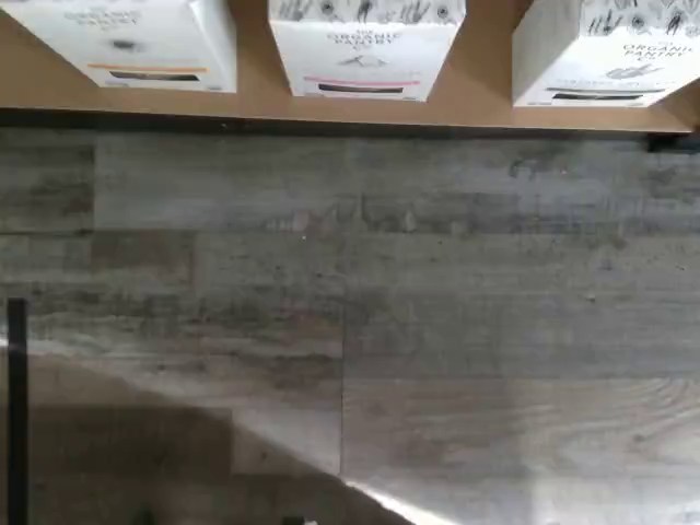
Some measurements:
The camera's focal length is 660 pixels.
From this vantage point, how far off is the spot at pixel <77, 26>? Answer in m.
0.441m
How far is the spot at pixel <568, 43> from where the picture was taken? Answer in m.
0.431m
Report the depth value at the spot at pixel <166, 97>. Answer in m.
0.582m
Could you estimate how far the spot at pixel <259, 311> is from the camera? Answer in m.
0.653m
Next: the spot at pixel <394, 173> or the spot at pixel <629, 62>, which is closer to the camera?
the spot at pixel <629, 62>
